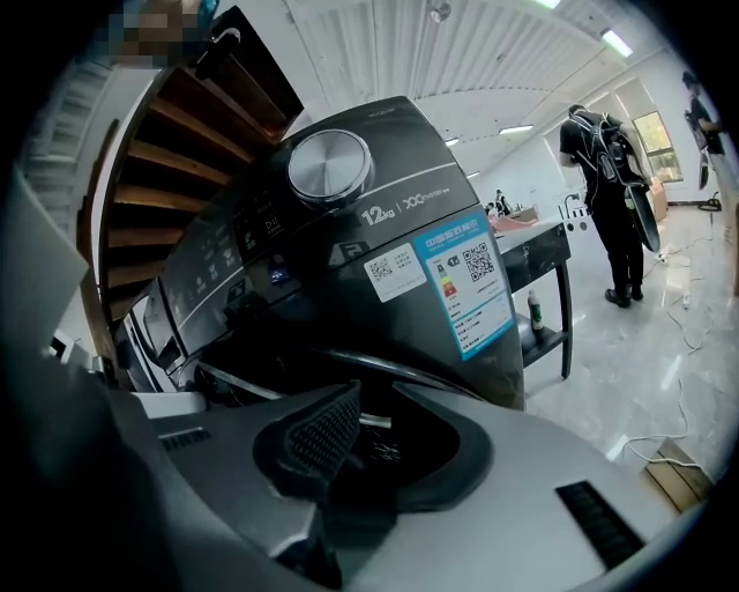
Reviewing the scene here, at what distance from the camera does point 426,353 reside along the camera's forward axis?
13.6cm

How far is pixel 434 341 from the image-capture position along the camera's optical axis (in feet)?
0.440

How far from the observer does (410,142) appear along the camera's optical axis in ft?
0.370

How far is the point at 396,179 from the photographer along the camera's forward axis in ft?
0.386

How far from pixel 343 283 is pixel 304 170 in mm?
88

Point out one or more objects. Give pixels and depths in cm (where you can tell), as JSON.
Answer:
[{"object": "person", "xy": [606, 174]}, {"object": "dark side table", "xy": [534, 256], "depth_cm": 47.0}]

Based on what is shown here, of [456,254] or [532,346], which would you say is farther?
[532,346]

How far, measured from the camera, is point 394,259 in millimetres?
125

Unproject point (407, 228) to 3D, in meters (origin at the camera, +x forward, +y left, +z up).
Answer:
(0.123, -0.025, 0.051)

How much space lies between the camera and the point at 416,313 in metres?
0.131

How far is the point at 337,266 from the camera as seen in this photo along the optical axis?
0.418 feet

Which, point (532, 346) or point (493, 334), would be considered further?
point (532, 346)

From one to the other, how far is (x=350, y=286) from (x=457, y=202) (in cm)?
10.7

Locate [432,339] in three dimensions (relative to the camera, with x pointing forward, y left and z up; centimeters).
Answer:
(13.4, -4.7, -3.4)

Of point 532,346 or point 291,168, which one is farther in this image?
point 532,346

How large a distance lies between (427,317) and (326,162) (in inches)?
5.37

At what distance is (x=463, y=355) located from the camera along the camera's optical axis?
13.6 cm

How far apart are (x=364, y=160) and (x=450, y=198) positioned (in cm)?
7.1
